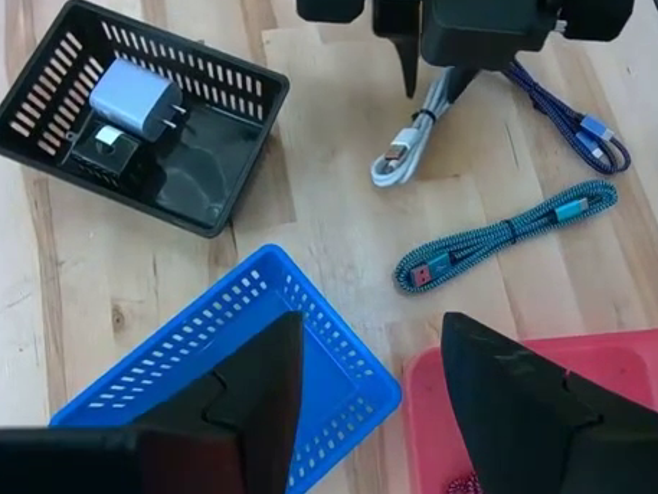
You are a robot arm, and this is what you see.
white charger position in the image: (x=130, y=98)
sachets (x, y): no sachets visible
depth at the spot at (x=125, y=94): 31.0 centimeters
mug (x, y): no mug in this image
